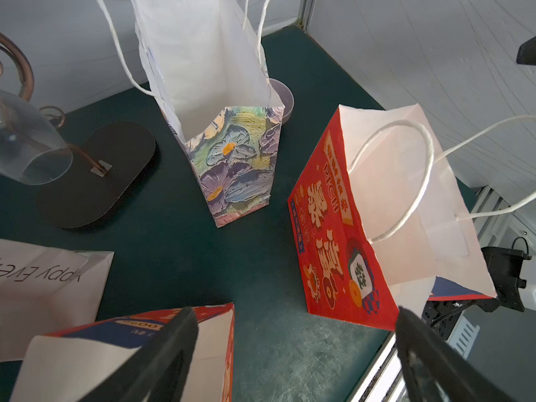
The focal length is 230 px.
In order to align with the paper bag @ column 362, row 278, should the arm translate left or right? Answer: Right
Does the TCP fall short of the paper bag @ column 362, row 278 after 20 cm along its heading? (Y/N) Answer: N
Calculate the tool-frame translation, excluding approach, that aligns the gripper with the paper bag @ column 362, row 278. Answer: Right 6.4 cm, then down 7.4 cm
